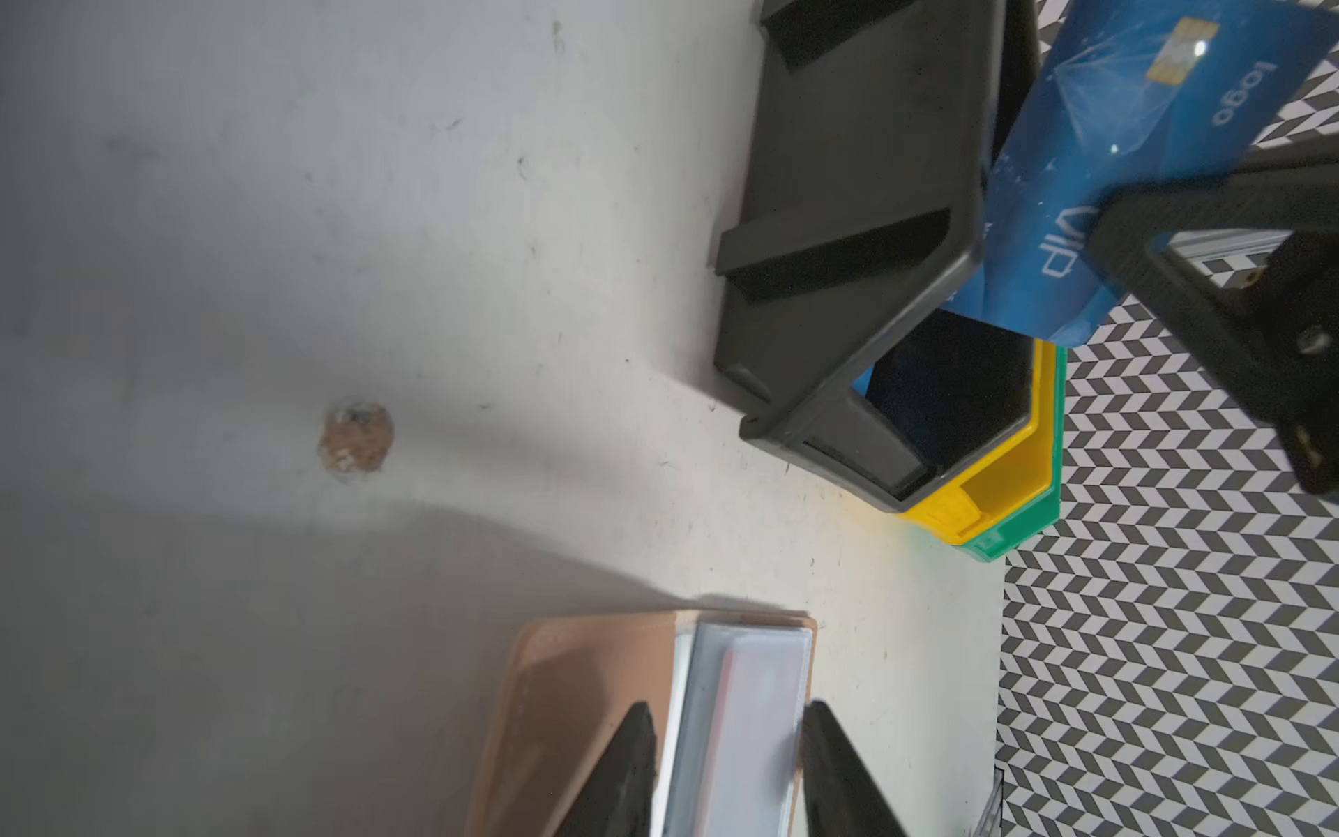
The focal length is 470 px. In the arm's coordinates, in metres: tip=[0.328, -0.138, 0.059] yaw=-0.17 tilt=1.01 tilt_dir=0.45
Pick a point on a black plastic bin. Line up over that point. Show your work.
Black plastic bin: at (855, 182)
Where the gripper would land: (584, 662)
Error right in the image ≈ 0.053 m
Error up in the image ≈ 0.122 m
Image right, in the arm's axes = (cos(yaw), sin(yaw)) = (cos(-0.17), sin(-0.17)) = (0.986, -0.169)
Image up, in the arm's axes = (-sin(yaw), cos(yaw)) = (0.169, 0.986)
Move = error right × image right + error up × image up = 0.053 × (0.986, -0.169) + 0.122 × (0.169, 0.986) = (0.073, 0.111) m
Goal = tip + move = (0.328, -0.138) + (0.073, 0.111) = (0.401, -0.027) m
Length of the move = √(0.073² + 0.111²) = 0.133 m
Lined up to begin with (within 0.02 m)? 0.133 ≥ 0.02, so no
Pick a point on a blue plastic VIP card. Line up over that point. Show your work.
Blue plastic VIP card: at (1129, 174)
Where the gripper would land: (584, 662)
Error right in the image ≈ 0.097 m
Error up in the image ≈ 0.123 m
Image right, in the arm's axes = (cos(yaw), sin(yaw)) = (cos(-0.17), sin(-0.17)) = (0.986, -0.169)
Image up, in the arm's axes = (-sin(yaw), cos(yaw)) = (0.169, 0.986)
Move = error right × image right + error up × image up = 0.097 × (0.986, -0.169) + 0.123 × (0.169, 0.986) = (0.116, 0.105) m
Goal = tip + move = (0.328, -0.138) + (0.116, 0.105) = (0.444, -0.033) m
Length of the move = √(0.116² + 0.105²) = 0.156 m
Lined up to begin with (within 0.02 m)? 0.156 ≥ 0.02, so no
